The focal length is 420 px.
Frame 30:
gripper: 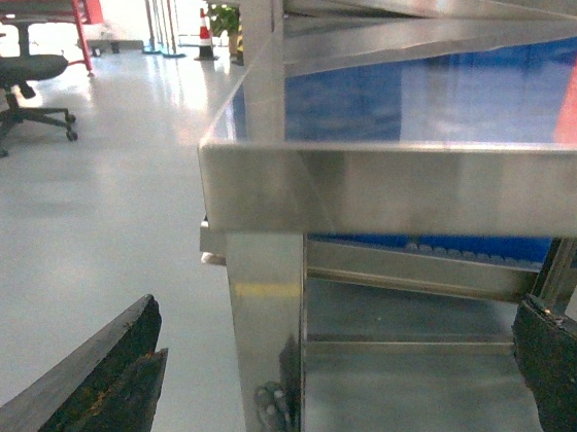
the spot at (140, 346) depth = 3.5 inches.
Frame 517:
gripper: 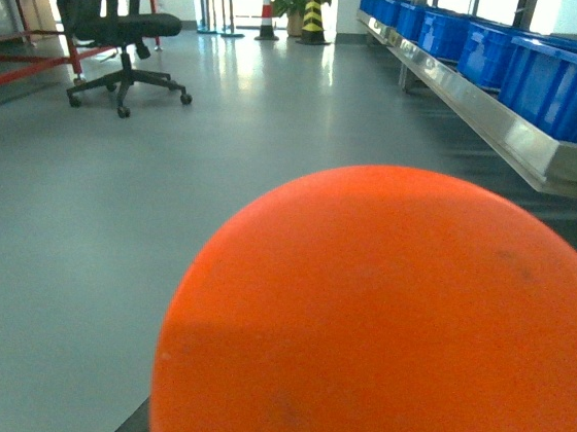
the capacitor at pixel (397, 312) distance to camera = 2.7 inches.
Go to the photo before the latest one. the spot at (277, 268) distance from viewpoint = 8.5 inches.
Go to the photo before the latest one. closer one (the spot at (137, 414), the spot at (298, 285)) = The spot at (137, 414).
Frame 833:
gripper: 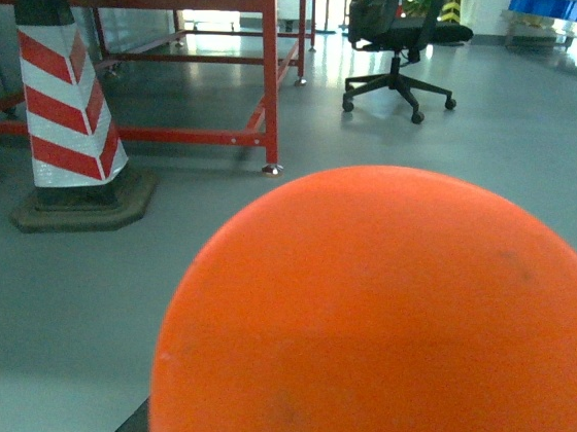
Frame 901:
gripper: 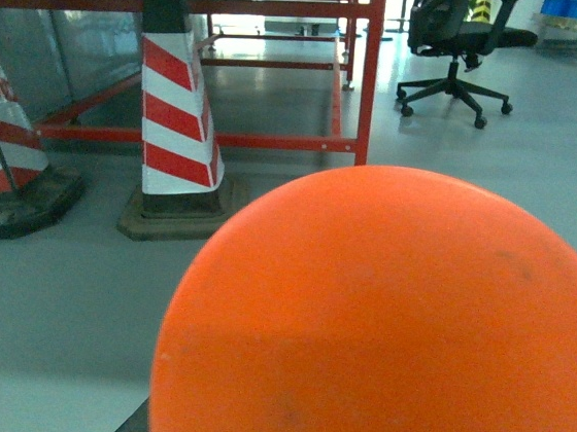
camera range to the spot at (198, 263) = 3.2 inches.
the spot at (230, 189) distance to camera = 52.3 inches.
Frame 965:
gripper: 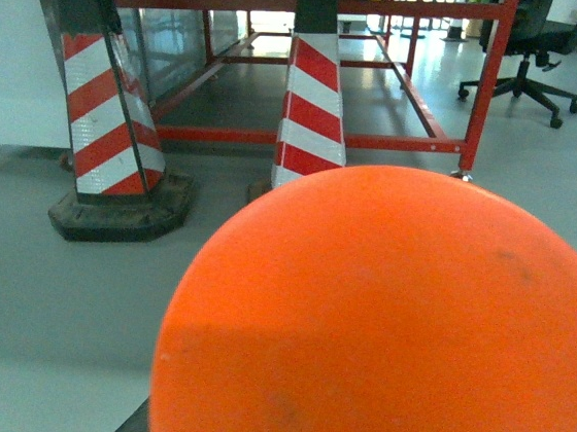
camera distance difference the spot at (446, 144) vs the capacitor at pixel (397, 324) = 52.3 inches.
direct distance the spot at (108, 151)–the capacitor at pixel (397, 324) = 45.0 inches.
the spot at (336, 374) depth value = 2.6 inches.
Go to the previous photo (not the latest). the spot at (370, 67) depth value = 50.5 inches.
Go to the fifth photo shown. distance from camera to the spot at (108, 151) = 42.9 inches.
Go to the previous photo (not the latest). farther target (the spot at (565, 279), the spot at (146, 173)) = The spot at (146, 173).
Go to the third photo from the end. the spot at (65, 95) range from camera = 43.5 inches.
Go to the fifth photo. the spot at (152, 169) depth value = 46.4 inches.
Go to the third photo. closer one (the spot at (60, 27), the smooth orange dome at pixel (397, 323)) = The smooth orange dome at pixel (397, 323).
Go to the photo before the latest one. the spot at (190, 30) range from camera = 42.7 inches.
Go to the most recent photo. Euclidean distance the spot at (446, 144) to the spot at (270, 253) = 56.8 inches.
